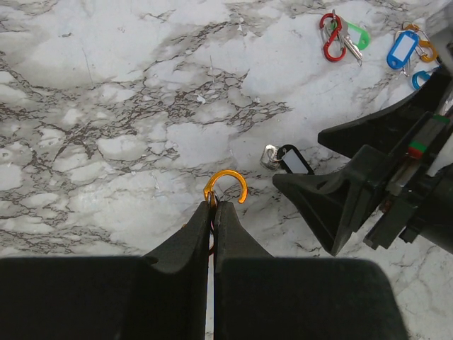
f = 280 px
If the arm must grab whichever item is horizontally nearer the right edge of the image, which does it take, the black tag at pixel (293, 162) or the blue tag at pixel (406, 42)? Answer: the blue tag
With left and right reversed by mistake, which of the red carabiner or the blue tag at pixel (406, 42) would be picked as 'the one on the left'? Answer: the blue tag
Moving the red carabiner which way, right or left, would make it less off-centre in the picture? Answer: left
